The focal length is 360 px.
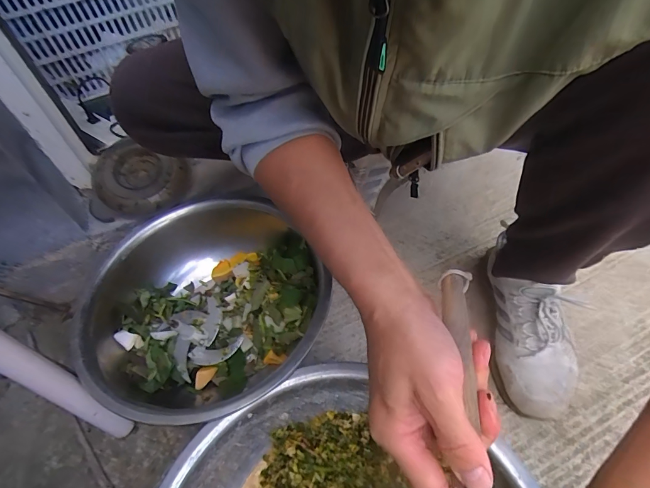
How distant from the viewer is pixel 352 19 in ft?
0.667

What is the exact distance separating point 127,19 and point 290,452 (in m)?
0.954

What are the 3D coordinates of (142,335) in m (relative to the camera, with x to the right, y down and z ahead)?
(-0.274, 0.137, 0.544)

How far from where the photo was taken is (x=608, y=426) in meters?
0.469

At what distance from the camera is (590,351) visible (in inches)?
20.60

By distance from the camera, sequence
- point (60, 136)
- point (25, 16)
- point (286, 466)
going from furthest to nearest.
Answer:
point (25, 16) > point (60, 136) > point (286, 466)

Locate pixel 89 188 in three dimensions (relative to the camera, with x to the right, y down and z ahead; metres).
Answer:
(-0.437, -0.102, 0.673)

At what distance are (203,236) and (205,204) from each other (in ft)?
0.184

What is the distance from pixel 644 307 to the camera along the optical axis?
57.0 centimetres

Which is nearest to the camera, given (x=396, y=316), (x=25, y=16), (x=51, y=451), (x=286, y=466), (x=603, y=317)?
(x=396, y=316)

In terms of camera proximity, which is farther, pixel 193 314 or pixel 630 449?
pixel 193 314

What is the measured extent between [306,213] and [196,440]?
292mm

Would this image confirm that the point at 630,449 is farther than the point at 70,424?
No

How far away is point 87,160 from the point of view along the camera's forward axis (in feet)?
2.215

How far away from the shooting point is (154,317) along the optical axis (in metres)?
0.569

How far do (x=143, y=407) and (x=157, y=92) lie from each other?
37.9 centimetres

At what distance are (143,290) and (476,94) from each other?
56.9 cm

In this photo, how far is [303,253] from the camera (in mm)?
547

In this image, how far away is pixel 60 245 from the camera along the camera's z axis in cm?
62.0

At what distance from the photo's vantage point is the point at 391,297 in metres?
0.236

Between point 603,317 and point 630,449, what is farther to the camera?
point 603,317

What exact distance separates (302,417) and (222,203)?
359 millimetres

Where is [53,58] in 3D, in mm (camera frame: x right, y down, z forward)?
(-606, -415, 811)
